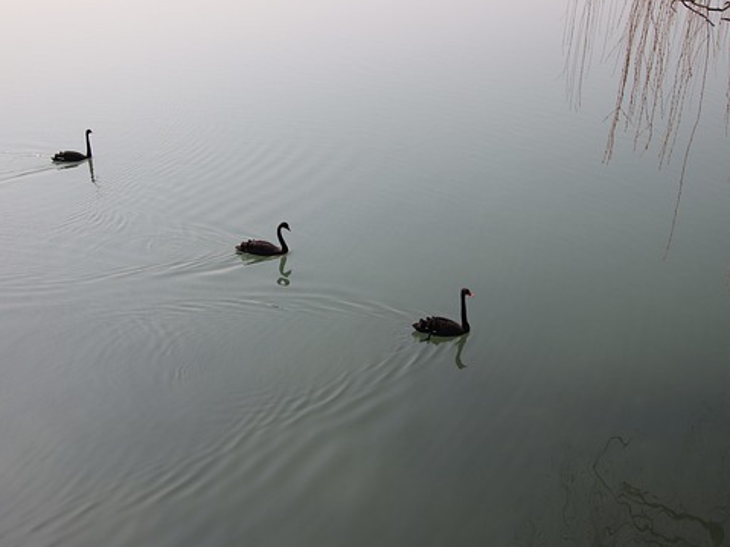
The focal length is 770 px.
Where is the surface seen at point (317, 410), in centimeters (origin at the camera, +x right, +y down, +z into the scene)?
(-36, 104, 586)

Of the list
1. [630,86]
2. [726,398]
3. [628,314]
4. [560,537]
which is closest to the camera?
[560,537]

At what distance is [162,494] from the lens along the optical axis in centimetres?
512

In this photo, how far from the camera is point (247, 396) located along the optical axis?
19.8 ft

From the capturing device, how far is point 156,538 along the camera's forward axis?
15.7ft

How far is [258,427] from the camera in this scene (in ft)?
18.8

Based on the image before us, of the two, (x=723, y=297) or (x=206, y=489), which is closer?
(x=206, y=489)

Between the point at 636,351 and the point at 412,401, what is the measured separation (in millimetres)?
1980

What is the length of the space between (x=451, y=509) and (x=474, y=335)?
2.12 m

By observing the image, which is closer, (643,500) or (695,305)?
(643,500)

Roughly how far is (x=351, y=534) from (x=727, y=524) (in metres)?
2.34

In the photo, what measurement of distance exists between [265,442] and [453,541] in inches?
61.2

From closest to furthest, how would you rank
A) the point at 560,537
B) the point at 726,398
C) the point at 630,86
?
the point at 560,537 < the point at 726,398 < the point at 630,86

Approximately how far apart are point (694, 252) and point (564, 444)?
3.45 meters

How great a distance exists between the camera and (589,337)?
6.65m

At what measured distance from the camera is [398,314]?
23.3 ft

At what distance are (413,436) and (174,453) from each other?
170 cm

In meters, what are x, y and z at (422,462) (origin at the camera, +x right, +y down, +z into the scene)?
(0.40, 1.31, 5.37)

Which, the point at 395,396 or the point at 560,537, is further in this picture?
the point at 395,396

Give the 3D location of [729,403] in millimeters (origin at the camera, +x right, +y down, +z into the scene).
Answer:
(2749, 978, 5799)

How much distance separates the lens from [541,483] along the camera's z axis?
5.16 m

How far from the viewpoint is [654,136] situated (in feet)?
34.4

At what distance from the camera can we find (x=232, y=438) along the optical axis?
562 centimetres
